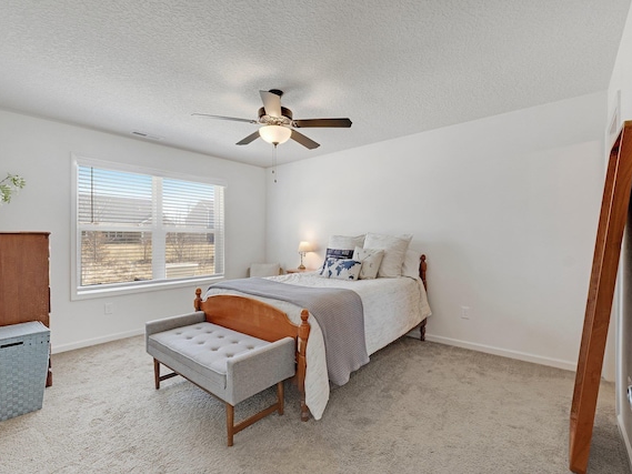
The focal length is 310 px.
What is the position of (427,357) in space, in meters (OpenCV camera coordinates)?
(1.14, 1.24, 3.17)

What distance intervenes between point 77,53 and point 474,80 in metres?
2.93

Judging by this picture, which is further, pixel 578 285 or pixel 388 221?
pixel 388 221

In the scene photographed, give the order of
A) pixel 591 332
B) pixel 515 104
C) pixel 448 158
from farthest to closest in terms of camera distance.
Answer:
pixel 448 158 > pixel 515 104 > pixel 591 332

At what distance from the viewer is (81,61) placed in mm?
2275

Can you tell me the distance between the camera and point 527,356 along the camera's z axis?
303 cm

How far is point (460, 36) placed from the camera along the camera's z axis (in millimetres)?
1949

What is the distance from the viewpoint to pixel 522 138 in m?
3.06

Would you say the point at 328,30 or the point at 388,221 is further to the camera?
the point at 388,221

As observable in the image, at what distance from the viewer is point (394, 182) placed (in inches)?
157

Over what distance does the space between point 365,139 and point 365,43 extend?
6.53ft

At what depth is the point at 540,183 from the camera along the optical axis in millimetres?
2963

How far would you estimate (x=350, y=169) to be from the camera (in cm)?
442

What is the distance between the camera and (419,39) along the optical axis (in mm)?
1980

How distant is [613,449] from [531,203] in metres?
2.04

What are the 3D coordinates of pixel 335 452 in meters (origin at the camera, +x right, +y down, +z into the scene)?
(0.12, 1.25, 1.81)

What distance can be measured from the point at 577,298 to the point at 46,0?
4381 millimetres

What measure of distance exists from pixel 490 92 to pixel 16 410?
4.41 m

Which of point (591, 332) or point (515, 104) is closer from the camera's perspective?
point (591, 332)

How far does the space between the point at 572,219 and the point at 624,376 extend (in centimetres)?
155

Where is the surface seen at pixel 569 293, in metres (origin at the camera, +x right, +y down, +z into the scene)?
(2.36, 0.53, 2.83)

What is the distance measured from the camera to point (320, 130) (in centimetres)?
366

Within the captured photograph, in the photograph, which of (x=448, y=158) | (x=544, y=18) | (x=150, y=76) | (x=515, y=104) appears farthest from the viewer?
(x=448, y=158)
